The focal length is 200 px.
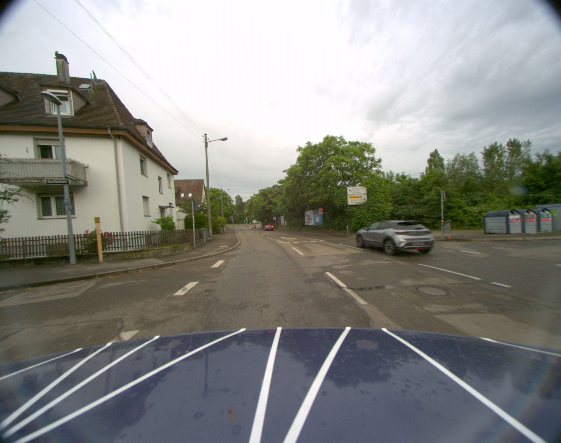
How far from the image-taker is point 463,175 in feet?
86.4

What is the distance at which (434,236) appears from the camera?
23.3 ft

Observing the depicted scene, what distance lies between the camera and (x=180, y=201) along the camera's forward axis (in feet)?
131

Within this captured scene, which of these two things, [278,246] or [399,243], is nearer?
[399,243]

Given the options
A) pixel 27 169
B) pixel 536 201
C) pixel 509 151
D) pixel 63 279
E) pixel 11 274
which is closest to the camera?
pixel 63 279

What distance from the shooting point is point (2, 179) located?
9.58m

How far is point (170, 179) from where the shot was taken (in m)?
20.4

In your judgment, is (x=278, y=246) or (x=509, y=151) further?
(x=509, y=151)

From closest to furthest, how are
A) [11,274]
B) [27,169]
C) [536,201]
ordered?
[11,274] < [27,169] < [536,201]

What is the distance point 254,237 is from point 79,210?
15.8 m

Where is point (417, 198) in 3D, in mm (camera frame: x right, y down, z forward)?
(17943, -3035, 26822)

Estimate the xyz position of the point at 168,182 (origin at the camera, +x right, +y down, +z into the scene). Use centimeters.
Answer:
(-1107, -382, 2020)

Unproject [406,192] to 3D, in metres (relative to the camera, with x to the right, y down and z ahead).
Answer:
(16.83, -3.78, 27.34)

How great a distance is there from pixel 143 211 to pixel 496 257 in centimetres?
1907

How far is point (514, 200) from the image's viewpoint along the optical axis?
62.3ft

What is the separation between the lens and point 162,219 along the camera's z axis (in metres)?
14.6

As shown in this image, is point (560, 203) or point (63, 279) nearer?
point (63, 279)

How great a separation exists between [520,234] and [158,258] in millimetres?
21794

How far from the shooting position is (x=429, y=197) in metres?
21.6

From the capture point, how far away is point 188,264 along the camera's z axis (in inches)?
342

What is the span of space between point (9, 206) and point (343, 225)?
24645 millimetres

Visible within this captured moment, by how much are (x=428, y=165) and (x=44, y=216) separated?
51.2 meters

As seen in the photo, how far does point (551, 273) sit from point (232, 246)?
1391 cm
